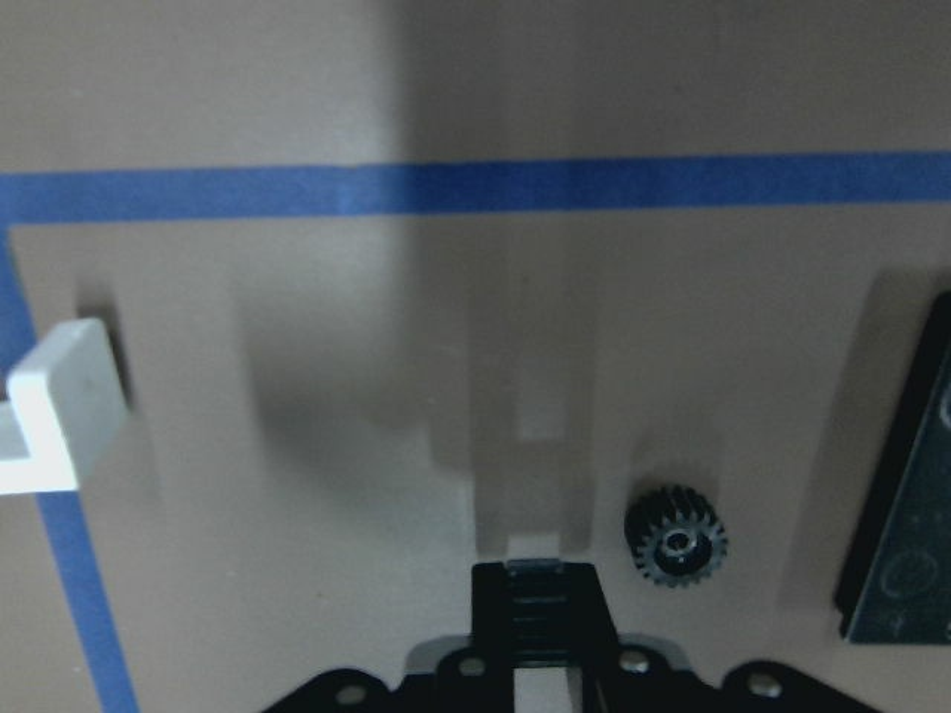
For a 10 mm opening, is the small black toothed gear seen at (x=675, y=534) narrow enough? no
